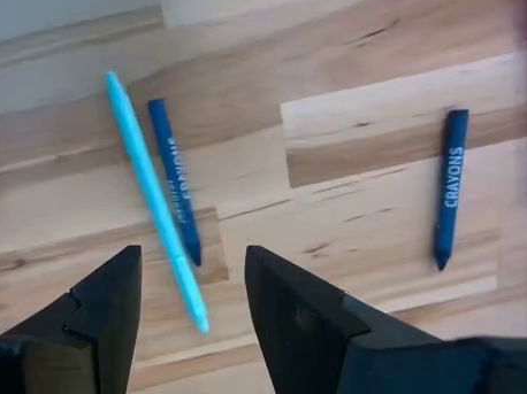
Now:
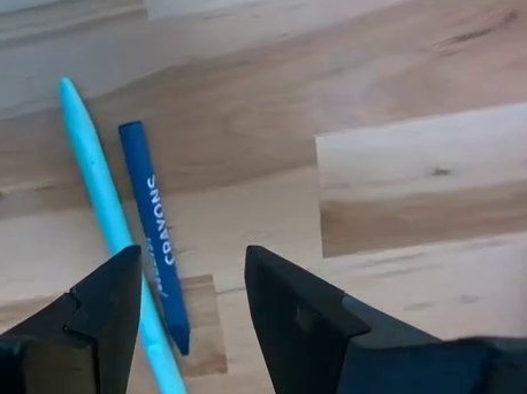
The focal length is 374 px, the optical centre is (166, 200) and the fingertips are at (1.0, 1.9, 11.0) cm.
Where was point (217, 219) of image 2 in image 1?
[217, 165]
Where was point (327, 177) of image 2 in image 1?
[289, 131]
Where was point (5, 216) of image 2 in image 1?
[63, 174]
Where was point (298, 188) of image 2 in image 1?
[271, 140]
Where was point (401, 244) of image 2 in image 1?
[341, 175]
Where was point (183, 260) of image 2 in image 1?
[194, 196]
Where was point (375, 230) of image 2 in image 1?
[323, 166]
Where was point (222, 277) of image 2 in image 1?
[223, 208]
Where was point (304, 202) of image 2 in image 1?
[275, 150]
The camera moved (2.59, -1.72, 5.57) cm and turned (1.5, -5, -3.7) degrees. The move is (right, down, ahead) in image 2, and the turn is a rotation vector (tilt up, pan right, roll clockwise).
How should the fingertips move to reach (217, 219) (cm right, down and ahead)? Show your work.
Same point in image 1: (217, 165)
Lens distortion: small
Without the rotation = (217, 165) rotated by (-1.5, 5, 3.7) degrees = (252, 179)
Parallax in y = 179 - 219 = -40 px
Pixels from centre = 179 - 200 = -21 px
Depth = (focal length * move down - pixels from centre * move ahead) / parallax = (374 * (-1.72) - (-21) * 5.57) / (-40) = (-643.28 - (-116.97)) / (-40) = -526.31 / (-40) = 13.2 cm
Right of the camera = (x - centre x) * depth / focal length = (217 - 166) * 13.2 / 374 = 1.8 cm
Down from the camera = (y - centre y) * depth / focal length = (219 - 200) * 13.2 / 374 = 0.7 cm
Offset = (right, down, depth) - fingertips = (1.8, 0.7, 13.2) - (1.0, 1.9, 11.0) = (0.8, -1.2, 2.2) cm
If I closed now, would that point be between the fingertips? no
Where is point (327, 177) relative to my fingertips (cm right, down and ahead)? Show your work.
Same point in image 1: (289, 131)
Lens distortion: small
Without the rotation = (289, 131) rotated by (-1.5, 5, 3.7) degrees = (330, 148)
Parallax in y = 148 - 177 = -29 px
Pixels from centre = 148 - 200 = -52 px
Depth = (focal length * move down - pixels from centre * move ahead) / parallax = (374 * (-1.72) - (-52) * 5.57) / (-29) = (-643.28 - (-289.64)) / (-29) = -353.64 / (-29) = 12.2 cm
Right of the camera = (x - centre x) * depth / focal length = (327 - 166) * 12.2 / 374 = 5.3 cm
Down from the camera = (y - centre y) * depth / focal length = (177 - 200) * 12.2 / 374 = -0.8 cm
Offset = (right, down, depth) - fingertips = (5.3, -0.8, 12.2) - (1.0, 1.9, 11.0) = (4.3, -2.7, 1.2) cm
If I closed now, would that point be between the fingertips? no
